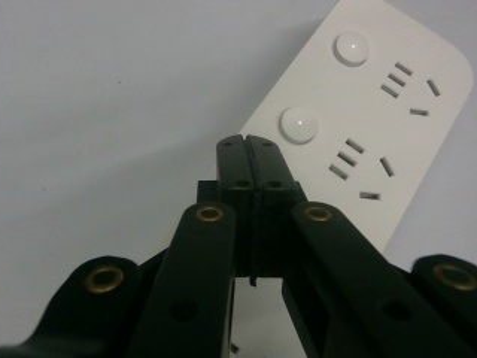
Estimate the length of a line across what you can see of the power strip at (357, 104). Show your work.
Actual size ≈ 6.8 cm
Edge pixels: (295, 58), (433, 160)
Size in the image = sqrt((433 - 295)^2 + (160 - 58)^2) = 172 px
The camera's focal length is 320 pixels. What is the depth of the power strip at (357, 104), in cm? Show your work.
Distance from the camera = focal length * actual size / size in the image = 320 * 6.8 / 172 = 12.7 cm
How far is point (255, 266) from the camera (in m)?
0.085
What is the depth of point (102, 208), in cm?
14.1
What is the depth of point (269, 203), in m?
0.081
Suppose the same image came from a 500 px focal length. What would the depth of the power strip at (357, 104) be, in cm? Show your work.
Distance from the camera = focal length * actual size / size in the image = 500 * 6.8 / 172 = 19.8 cm
